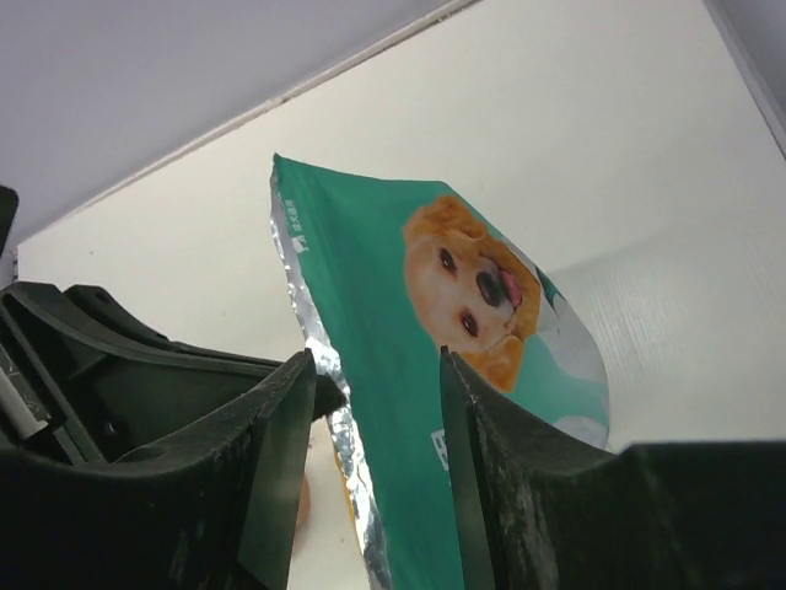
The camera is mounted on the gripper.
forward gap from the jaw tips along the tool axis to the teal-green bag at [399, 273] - 8.5 centimeters.
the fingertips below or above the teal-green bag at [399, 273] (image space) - Below.
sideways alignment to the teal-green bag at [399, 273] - 0.8 centimeters right.
